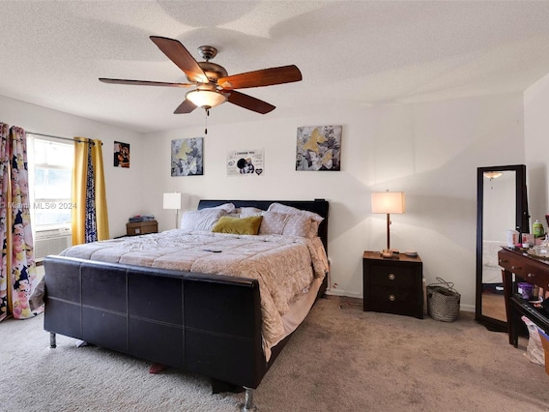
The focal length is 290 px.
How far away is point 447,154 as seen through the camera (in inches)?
133

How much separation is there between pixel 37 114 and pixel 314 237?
364 centimetres

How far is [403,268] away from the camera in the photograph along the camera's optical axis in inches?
122

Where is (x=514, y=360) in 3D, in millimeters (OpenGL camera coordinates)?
(1805, -1163, -2255)

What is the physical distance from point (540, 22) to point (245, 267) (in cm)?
245

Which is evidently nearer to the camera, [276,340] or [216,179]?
[276,340]

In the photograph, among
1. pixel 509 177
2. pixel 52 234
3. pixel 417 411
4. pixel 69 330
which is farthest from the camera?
pixel 52 234

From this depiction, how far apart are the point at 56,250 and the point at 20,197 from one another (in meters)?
0.88

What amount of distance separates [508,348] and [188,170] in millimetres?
4318

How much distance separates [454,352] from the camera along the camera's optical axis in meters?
2.36

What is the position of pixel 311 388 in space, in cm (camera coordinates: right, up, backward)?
(24, -118, -187)

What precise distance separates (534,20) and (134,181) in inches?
197

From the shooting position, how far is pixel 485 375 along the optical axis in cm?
205

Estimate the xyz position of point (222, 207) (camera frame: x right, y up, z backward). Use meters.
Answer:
(-0.75, -0.02, -4.09)

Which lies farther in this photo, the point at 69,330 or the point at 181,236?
the point at 181,236

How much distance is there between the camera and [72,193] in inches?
147

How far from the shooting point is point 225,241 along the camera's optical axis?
2.93 metres

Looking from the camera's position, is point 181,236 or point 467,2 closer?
point 467,2

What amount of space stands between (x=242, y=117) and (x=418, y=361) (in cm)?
336

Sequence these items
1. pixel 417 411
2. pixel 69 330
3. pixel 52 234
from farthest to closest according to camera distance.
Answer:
pixel 52 234, pixel 69 330, pixel 417 411

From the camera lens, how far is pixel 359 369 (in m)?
2.10

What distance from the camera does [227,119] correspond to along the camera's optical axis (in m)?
4.10

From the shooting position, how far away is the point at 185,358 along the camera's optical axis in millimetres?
1832
